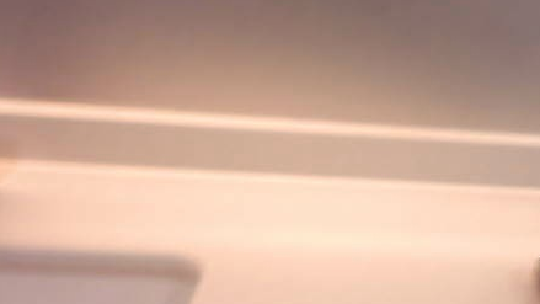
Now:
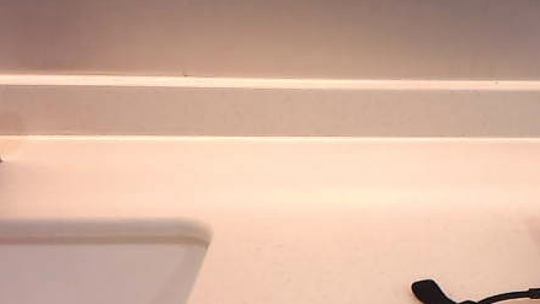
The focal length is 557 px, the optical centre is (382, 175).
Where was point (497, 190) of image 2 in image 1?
[484, 240]
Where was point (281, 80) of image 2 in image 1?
[277, 121]
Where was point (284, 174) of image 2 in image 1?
[276, 213]
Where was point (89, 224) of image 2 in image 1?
[79, 256]
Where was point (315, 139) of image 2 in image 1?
[307, 180]
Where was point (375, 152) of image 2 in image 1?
[366, 195]
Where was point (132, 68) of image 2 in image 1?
[132, 102]
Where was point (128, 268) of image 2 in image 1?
[117, 303]
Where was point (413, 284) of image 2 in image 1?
out of view
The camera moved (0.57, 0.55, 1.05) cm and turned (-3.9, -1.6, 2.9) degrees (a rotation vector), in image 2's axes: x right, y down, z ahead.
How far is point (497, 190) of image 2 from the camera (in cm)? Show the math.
Same point in image 1: (484, 240)
Lens distortion: small
With the camera's turn undone = (484, 240) rotated by (3.9, 1.6, -2.9) degrees = (502, 196)
Shift in y = 196 - 190 = 6 px, too small to triangulate
Depth by eye ≈ 43.9 cm
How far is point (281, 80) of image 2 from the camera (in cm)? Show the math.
Same point in image 1: (277, 121)
Lens distortion: small
With the camera's turn undone = (277, 121) rotated by (3.9, 1.6, -2.9) degrees = (289, 88)
Shift in x = 289 - 281 = 8 px, too small to triangulate
Depth by eye ≈ 51.2 cm
